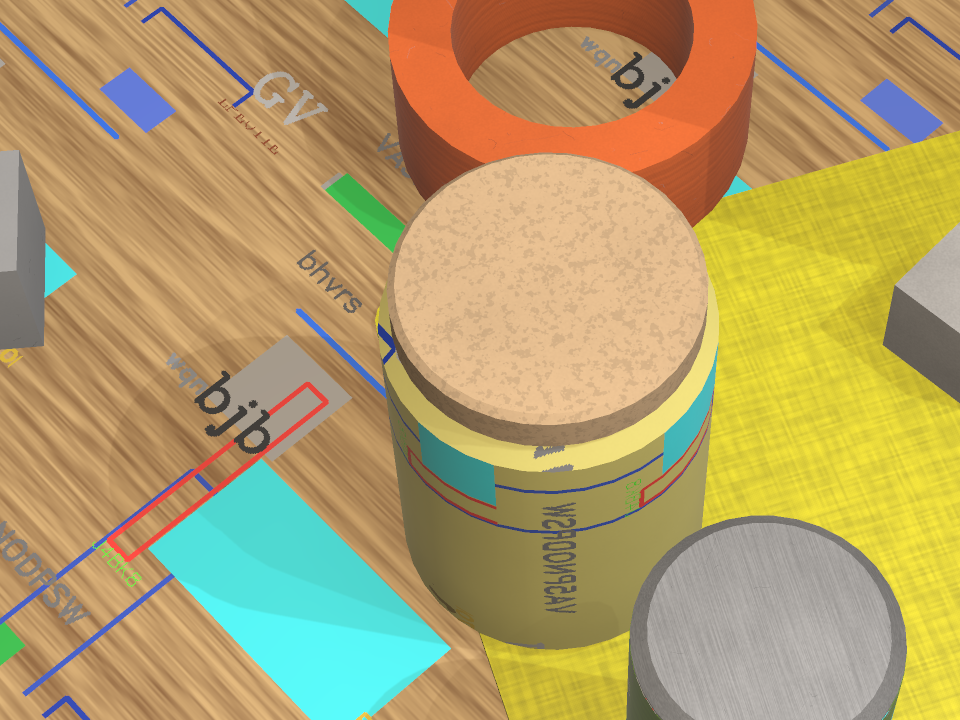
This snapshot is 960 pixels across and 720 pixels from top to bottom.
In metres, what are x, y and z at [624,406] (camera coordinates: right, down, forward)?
(0.035, 0.011, 0.616)

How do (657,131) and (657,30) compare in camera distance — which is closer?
(657,131)

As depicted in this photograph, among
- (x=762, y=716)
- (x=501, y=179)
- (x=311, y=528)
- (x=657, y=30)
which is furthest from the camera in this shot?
(x=657, y=30)

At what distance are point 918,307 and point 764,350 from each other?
54 mm

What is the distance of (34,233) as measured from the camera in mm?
790

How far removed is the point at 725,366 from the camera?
2.542ft

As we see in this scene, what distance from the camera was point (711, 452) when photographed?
76.0 cm

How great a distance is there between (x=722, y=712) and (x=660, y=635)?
24 mm

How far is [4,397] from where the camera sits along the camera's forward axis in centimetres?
78.1

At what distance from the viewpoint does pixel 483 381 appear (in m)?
0.619

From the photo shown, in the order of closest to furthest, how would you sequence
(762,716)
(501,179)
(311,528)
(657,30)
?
(762,716), (501,179), (311,528), (657,30)

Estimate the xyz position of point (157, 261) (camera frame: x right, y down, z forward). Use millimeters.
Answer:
(-103, -32, 805)

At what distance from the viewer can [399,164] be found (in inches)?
32.30

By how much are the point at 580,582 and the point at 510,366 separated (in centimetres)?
8.9

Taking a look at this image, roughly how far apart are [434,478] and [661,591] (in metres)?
0.082

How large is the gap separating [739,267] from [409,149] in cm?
11.1

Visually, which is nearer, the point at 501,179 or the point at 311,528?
the point at 501,179

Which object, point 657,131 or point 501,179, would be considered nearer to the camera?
point 501,179

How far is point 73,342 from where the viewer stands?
2.593ft

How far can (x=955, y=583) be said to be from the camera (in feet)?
2.411

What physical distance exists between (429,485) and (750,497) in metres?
0.129

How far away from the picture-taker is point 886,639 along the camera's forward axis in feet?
1.951

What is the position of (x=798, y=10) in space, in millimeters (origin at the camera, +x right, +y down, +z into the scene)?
(107, -118, 847)
